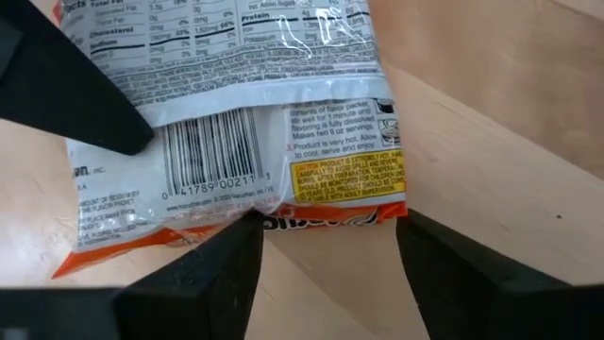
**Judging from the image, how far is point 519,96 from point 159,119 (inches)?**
5.2 inches.

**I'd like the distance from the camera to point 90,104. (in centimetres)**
8.9 centimetres.

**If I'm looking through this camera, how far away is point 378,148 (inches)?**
4.0 inches.

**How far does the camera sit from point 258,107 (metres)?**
0.103 metres.

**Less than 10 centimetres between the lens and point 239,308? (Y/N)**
Y.

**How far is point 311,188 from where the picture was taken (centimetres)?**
10.2 centimetres.

